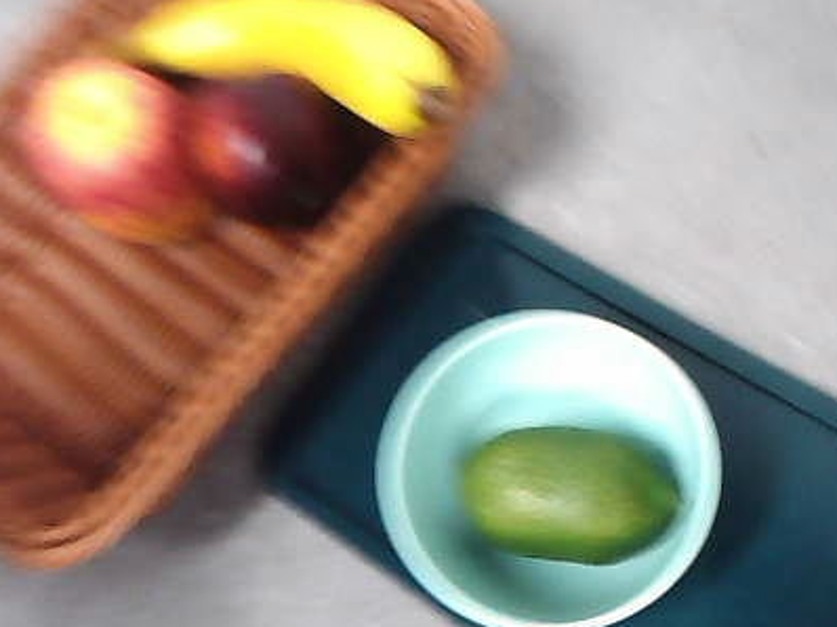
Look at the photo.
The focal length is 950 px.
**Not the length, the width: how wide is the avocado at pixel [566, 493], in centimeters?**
Around 4.9 cm, I'd say.

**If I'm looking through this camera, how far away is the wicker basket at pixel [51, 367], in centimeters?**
The depth is 43.9 cm.

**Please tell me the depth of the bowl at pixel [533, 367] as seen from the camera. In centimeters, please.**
Roughly 37.1 cm.

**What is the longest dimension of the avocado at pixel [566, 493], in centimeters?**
Approximately 8.0 cm.

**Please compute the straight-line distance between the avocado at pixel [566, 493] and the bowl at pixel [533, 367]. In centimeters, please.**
Approximately 5.8 cm.

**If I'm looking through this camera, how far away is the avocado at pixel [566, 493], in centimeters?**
Close to 34.1 cm.

